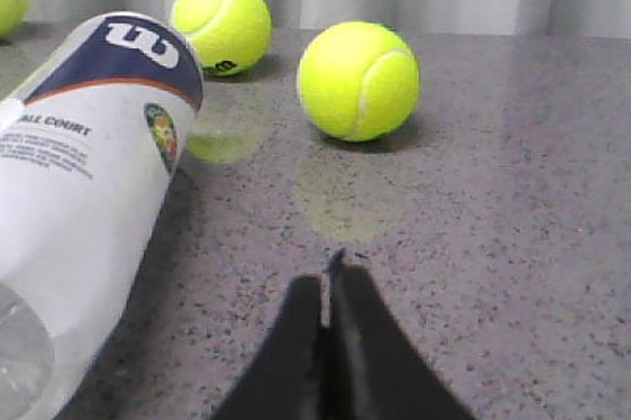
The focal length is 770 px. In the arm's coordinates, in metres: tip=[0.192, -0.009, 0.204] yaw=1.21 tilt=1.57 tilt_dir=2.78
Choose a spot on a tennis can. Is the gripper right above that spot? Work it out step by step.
Tennis can: pixel (33, 231)
Going straight down, the gripper lands: below the image
Offset right in the image ≈ -0.080 m
Offset up in the image ≈ 0.083 m
Image right, in the arm's axes = (cos(yaw), sin(yaw)) = (cos(1.21), sin(1.21)) = (0.353, 0.936)
Image up, in the arm's axes = (-sin(yaw), cos(yaw)) = (-0.936, 0.353)
Move = offset right × image right + offset up × image up = -0.080 × (0.353, 0.936) + 0.083 × (-0.936, 0.353) = (-0.106, -0.046) m
Target = tip + move = (0.192, -0.009) + (-0.106, -0.046) = (0.086, -0.055) m
Length of the move = √((-0.106)² + (-0.046)²) = 0.116 m
Lined up (within 0.02 m)? 0.116 ≥ 0.02, so no
